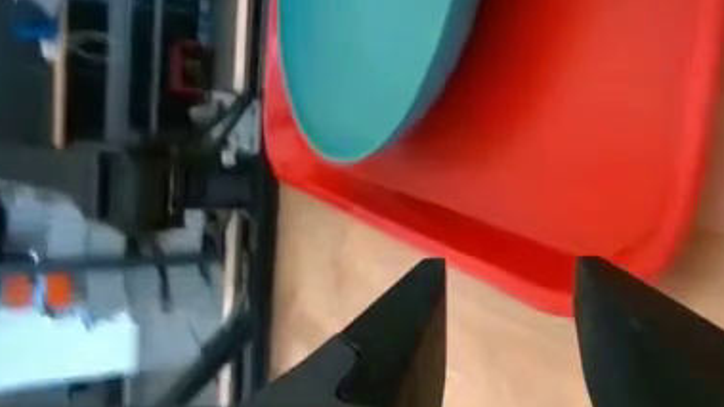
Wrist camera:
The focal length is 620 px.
Input: Guess how far point (646, 50) is from the lens. A rough figure will do.
Output: Looking through the camera, point (646, 50) is about 223 mm away.
Input: i need the depth for point (468, 113)
A rough figure will do.
Output: In this image, the depth of point (468, 113) is roughly 334 mm.
Input: From where the camera is, is point (526, 176) the more distant one compared to point (323, 199)? (Y/N)
Output: N
Input: Roughly how far is point (184, 86) from point (468, 113) in the actual scene? A rough figure will do.
Output: A string stretched from point (184, 86) to point (468, 113) would measure 4035 mm.
Input: is point (184, 86) closer than 1900 mm to the camera
(Y/N)
Output: N
Input: Depth to point (86, 92), please. A rough figure will do.
Output: From where the picture was taken, point (86, 92) is about 3939 mm away.
Input: What depth does the camera see point (128, 119) at? A rough figure will do.
Output: In camera coordinates, point (128, 119) has a depth of 4059 mm.
